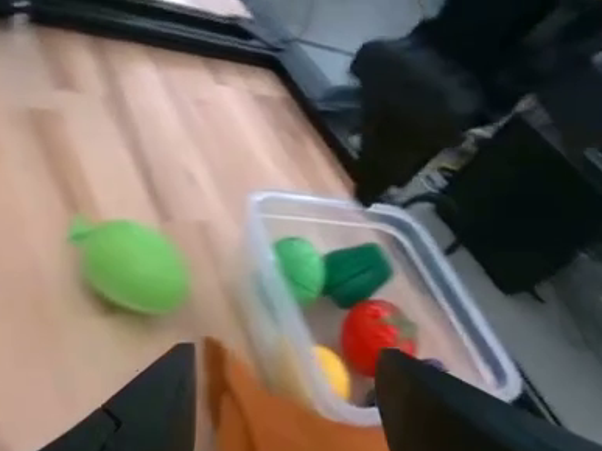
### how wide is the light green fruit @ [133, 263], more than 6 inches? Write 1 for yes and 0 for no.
0

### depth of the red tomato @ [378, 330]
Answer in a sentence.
Looking through the camera, the red tomato @ [378, 330] is about 13.4 inches away.

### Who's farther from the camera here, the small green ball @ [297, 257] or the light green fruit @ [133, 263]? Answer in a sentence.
Of the small green ball @ [297, 257] and the light green fruit @ [133, 263], the one sitting further away is the small green ball.

